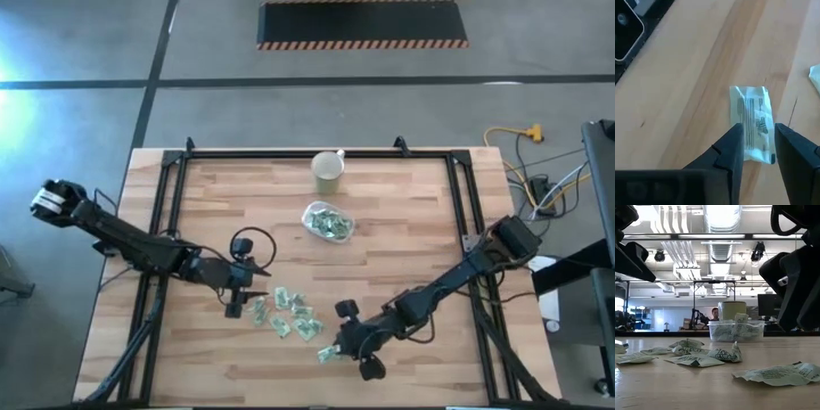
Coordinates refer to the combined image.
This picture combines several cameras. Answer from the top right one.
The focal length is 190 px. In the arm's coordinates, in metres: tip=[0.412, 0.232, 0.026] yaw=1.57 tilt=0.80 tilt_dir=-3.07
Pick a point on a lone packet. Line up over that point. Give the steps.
Lone packet: at (751, 123)
Where the gripper would land: (762, 143)
Error right in the picture ≈ -0.008 m
Error up in the picture ≈ 0.015 m
Picture right, in the arm's axes = (cos(yaw), sin(yaw)) = (cos(1.57), sin(1.57)) = (0.001, 1.000)
Picture up, in the arm's axes = (-sin(yaw), cos(yaw)) = (-1.000, 0.001)
Move = error right × picture right + error up × picture up = -0.008 × (0.001, 1.000) + 0.015 × (-1.000, 0.001) = (-0.015, -0.008) m
New position = tip + move = (0.412, 0.232) + (-0.015, -0.008) = (0.397, 0.224) m
Distance to move = √((-0.015)² + (-0.008)²) = 0.017 m
Already lined up (within 0.02 m)? 0.017 < 0.02, so yes
